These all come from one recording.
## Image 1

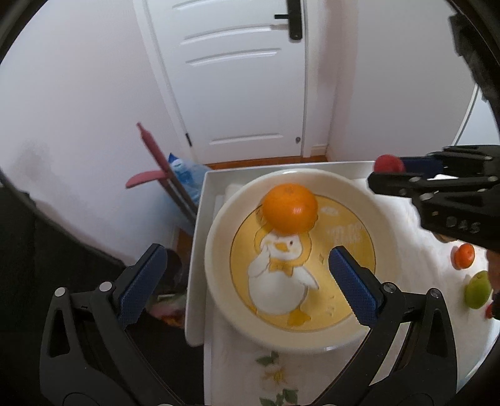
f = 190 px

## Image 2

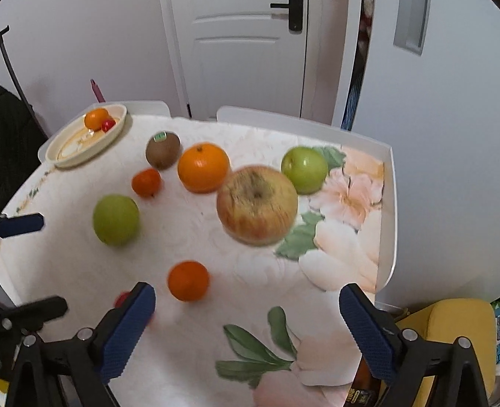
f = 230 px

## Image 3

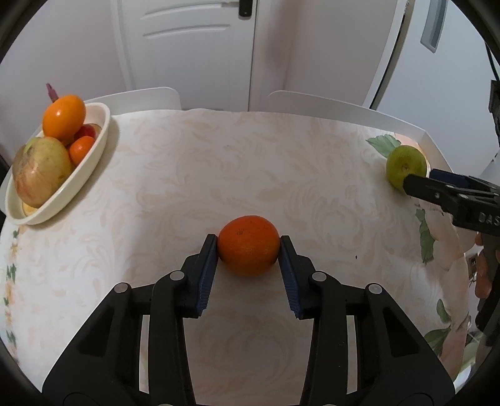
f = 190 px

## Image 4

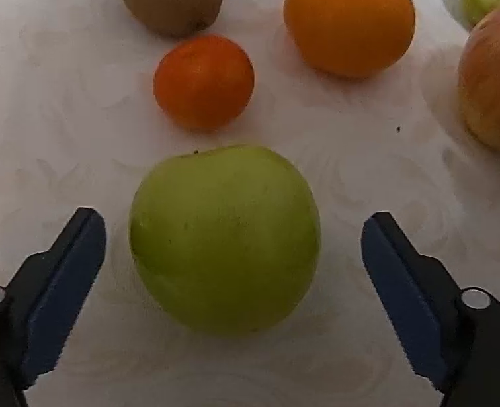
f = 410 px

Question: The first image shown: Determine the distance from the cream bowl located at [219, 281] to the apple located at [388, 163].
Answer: 17.7 cm

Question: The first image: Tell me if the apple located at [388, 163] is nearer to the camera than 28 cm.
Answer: Yep

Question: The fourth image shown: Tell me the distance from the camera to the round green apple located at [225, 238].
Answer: 9.6 cm

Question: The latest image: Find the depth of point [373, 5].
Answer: 14.2 cm

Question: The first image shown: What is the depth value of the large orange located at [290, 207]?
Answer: 17.9 cm

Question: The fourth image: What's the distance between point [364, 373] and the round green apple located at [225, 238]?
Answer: 7.4 cm

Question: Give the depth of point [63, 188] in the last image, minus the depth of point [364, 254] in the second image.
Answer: -5.7 cm

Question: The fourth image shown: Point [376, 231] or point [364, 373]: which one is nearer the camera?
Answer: Point [376, 231]

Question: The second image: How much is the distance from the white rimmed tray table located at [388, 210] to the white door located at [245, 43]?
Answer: 112.2 cm

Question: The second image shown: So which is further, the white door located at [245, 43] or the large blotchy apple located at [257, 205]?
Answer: The white door

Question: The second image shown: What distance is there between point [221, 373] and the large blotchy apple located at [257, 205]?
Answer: 13.7 cm

